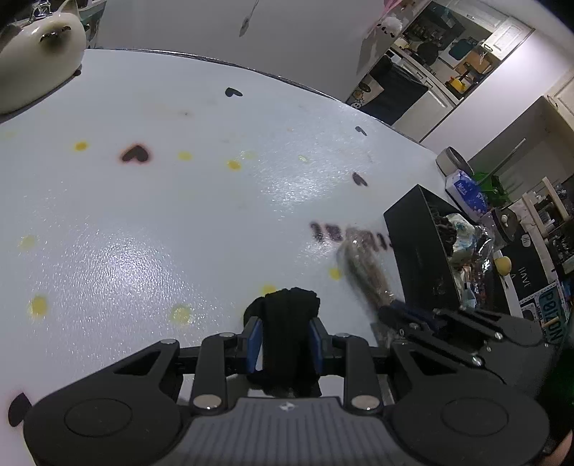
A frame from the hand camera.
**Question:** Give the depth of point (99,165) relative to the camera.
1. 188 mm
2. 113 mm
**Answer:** 1. 188 mm

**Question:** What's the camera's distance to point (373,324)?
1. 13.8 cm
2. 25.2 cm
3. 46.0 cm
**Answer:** 2. 25.2 cm

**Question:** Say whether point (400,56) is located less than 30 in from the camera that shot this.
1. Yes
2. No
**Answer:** 2. No

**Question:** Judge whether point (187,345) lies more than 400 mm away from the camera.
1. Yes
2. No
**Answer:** 2. No

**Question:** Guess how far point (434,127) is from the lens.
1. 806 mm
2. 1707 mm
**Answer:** 2. 1707 mm

